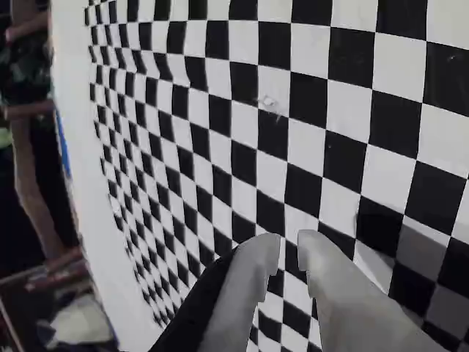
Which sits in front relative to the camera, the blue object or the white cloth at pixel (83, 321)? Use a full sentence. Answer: The nearer to the camera, of the blue object and the white cloth at pixel (83, 321), is the blue object.
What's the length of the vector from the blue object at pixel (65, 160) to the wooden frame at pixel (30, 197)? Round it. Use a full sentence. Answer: The Euclidean distance from the blue object at pixel (65, 160) to the wooden frame at pixel (30, 197) measures 11 inches.
